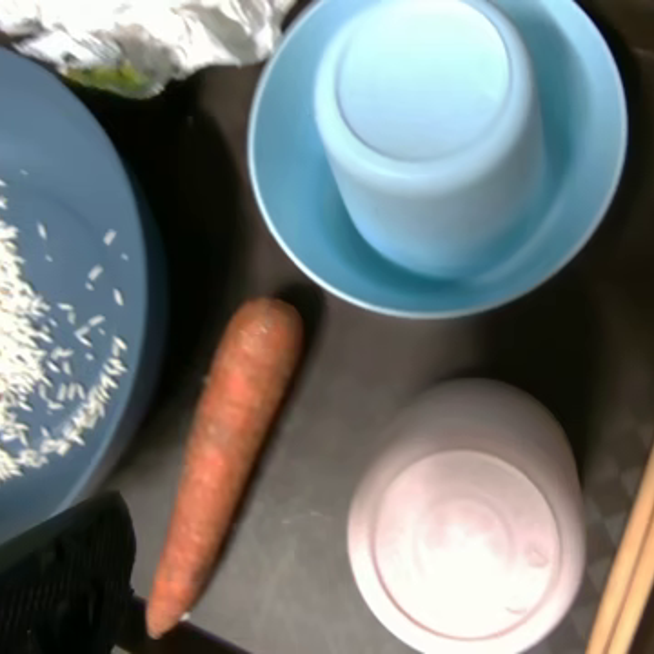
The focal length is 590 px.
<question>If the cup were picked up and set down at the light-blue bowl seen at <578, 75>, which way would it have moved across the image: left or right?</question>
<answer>right</answer>
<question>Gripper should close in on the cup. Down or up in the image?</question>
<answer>up</answer>
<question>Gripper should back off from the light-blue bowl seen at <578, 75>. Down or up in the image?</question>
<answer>down</answer>
